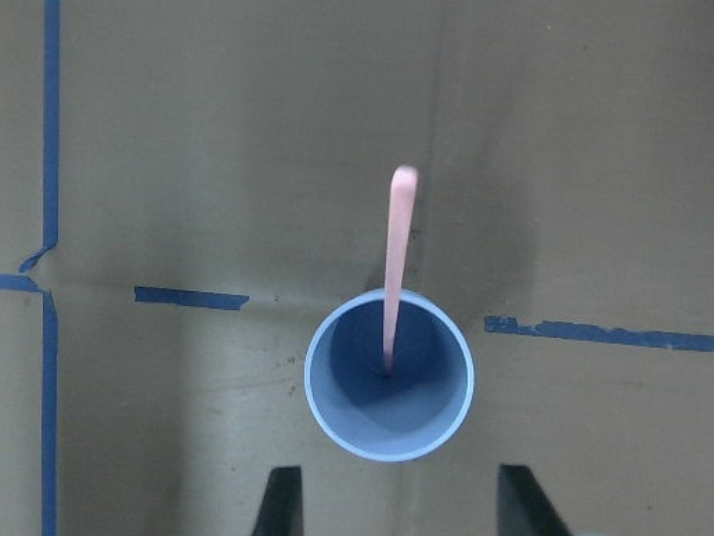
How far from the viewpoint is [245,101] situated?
1.267 ft

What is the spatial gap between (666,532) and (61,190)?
440 millimetres

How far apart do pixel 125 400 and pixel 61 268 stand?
0.096 meters

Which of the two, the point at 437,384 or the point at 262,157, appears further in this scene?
the point at 262,157

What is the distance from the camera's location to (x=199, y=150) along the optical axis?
0.393 metres

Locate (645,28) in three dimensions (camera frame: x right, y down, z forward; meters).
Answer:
(0.165, -0.137, 0.363)

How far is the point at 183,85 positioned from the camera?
388 millimetres

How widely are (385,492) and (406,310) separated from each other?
12.2 centimetres

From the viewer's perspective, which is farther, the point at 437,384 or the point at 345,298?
the point at 345,298

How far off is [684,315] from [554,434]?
0.351 feet

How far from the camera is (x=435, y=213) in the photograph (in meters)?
0.388

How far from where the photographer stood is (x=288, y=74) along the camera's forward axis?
382 millimetres

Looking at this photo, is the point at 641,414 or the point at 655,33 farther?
the point at 641,414

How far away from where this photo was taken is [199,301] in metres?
0.407

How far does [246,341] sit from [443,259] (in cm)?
13.5

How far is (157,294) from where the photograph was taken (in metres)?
0.408

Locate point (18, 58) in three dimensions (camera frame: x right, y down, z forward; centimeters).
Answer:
(-20.9, -12.9, 39.2)

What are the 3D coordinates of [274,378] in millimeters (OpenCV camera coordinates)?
(-53, 71, 411)

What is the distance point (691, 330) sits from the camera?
386mm

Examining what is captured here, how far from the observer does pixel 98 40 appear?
0.387 m

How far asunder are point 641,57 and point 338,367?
0.248m
